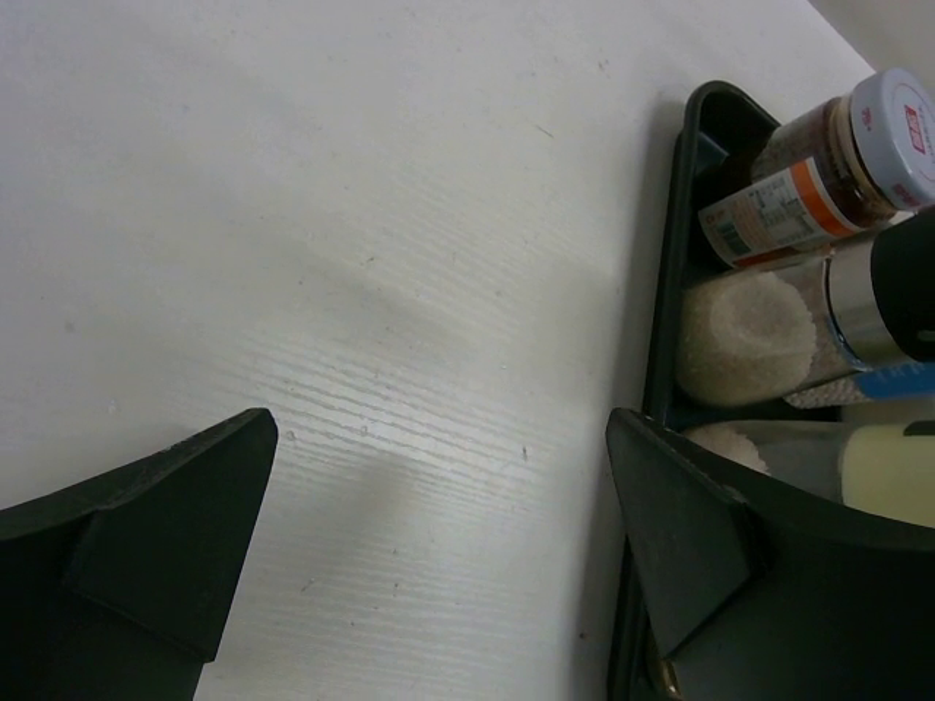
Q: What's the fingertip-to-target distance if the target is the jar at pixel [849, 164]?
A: The jar at pixel [849, 164] sits 8.4 inches from the gripper's fingertips.
